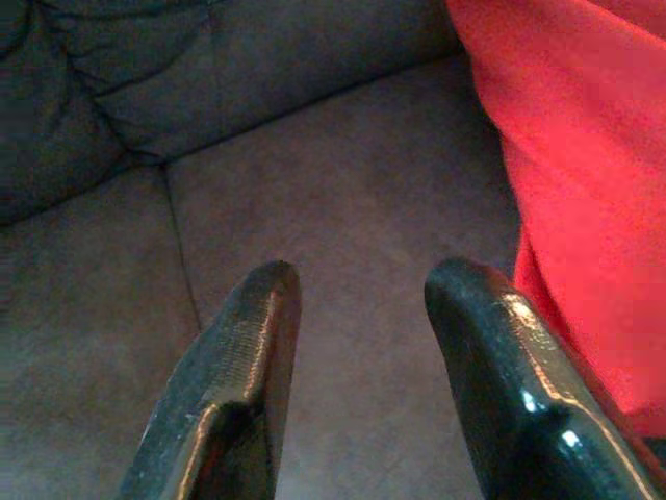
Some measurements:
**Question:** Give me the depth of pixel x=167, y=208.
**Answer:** The estimated depth of pixel x=167, y=208 from the camera is 421 mm.

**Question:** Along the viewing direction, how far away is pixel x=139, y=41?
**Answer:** The picture puts pixel x=139, y=41 at a depth of 395 mm.

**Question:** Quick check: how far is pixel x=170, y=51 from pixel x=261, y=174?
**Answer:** The direct distance between pixel x=170, y=51 and pixel x=261, y=174 works out to 147 mm.

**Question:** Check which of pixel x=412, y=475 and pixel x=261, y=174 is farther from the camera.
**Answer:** Of the two, pixel x=412, y=475 and pixel x=261, y=174, the farther is pixel x=261, y=174.

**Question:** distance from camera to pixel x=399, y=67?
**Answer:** Pixel x=399, y=67 sits 470 mm from the camera.

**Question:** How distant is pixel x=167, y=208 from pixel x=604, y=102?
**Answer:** distance from pixel x=604, y=102 to pixel x=167, y=208 is roughly 374 mm

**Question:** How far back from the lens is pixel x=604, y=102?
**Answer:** The picture puts pixel x=604, y=102 at a depth of 257 mm.

